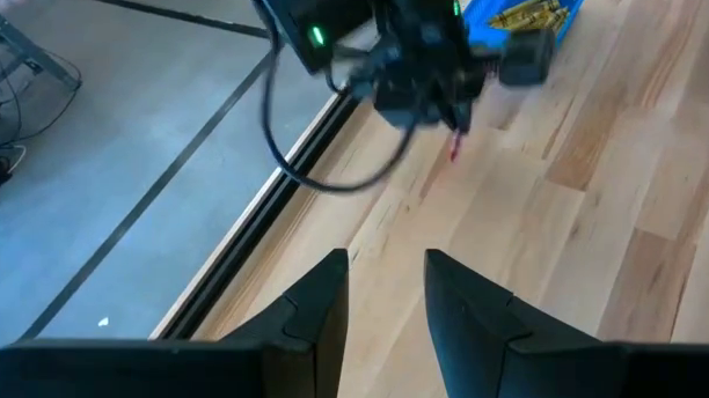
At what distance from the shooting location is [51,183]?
203.8 centimetres

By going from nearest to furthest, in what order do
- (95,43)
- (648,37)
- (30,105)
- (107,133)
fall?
(648,37)
(107,133)
(30,105)
(95,43)

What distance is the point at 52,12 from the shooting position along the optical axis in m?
3.217

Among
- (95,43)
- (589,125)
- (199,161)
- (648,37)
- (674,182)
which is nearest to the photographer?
(674,182)

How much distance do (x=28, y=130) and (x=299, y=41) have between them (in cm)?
294.8

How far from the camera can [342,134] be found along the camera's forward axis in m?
0.465

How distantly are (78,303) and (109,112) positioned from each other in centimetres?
120.7

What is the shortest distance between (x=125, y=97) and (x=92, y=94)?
12.59 inches

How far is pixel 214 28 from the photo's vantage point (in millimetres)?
2414

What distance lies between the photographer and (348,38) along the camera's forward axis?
0.917 feet

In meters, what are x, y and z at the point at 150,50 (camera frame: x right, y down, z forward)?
(-1.357, -0.989, 2.486)

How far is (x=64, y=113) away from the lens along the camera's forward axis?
2377 mm

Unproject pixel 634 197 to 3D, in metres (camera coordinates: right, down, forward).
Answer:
(0.252, -0.002, 0.333)

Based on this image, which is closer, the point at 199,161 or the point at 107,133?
the point at 199,161

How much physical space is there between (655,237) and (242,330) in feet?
1.216

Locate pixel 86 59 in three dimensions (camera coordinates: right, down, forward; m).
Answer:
(-1.905, -0.993, 2.657)

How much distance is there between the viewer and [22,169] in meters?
2.182

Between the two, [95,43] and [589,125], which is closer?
[589,125]

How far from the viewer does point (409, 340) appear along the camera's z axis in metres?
0.323

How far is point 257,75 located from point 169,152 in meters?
0.612

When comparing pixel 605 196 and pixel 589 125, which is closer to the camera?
pixel 605 196

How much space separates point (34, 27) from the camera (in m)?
3.150

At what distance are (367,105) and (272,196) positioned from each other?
167 mm
